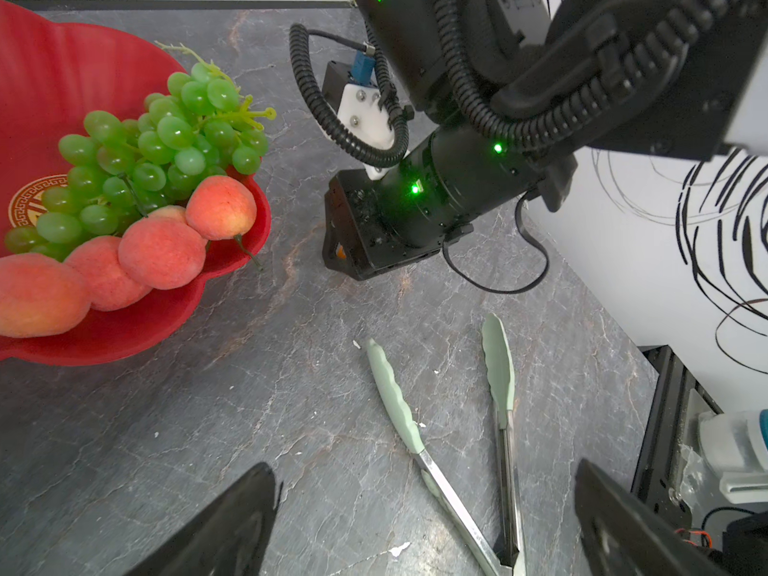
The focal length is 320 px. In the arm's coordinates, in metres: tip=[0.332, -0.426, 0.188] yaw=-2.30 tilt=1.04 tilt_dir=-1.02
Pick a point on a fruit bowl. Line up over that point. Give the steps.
Fruit bowl: pixel (47, 70)
Spot straight below the gripper: (314, 484)
Gap right in the image ≈ -0.232 m
Gap up in the image ≈ 0.248 m
Image right, in the arm's axes = (cos(yaw), sin(yaw)) = (cos(-2.30), sin(-2.30)) = (-0.666, -0.746)
Image up, in the arm's axes = (-sin(yaw), cos(yaw)) = (0.746, -0.666)
Move = gap right × image right + gap up × image up = -0.232 × (-0.666, -0.746) + 0.248 × (0.746, -0.666) = (0.340, 0.008) m
Target = tip + move = (0.332, -0.426) + (0.340, 0.008) = (0.672, -0.418) m
Length of the move = √(0.340² + 0.008²) = 0.340 m
Lined up to begin with (within 0.02 m)? 0.340 ≥ 0.02, so no
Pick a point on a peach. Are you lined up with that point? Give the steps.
Peach: pixel (117, 291)
Spot straight below the gripper: (314, 484)
Gap right in the image ≈ -0.140 m
Gap up in the image ≈ 0.099 m
Image right, in the arm's axes = (cos(yaw), sin(yaw)) = (cos(-2.30), sin(-2.30)) = (-0.666, -0.746)
Image up, in the arm's axes = (-sin(yaw), cos(yaw)) = (0.746, -0.666)
Move = gap right × image right + gap up × image up = -0.140 × (-0.666, -0.746) + 0.099 × (0.746, -0.666) = (0.167, 0.039) m
Target = tip + move = (0.332, -0.426) + (0.167, 0.039) = (0.499, -0.387) m
Length of the move = √(0.167² + 0.039²) = 0.171 m
Lined up (within 0.02 m)? 0.171 ≥ 0.02, so no
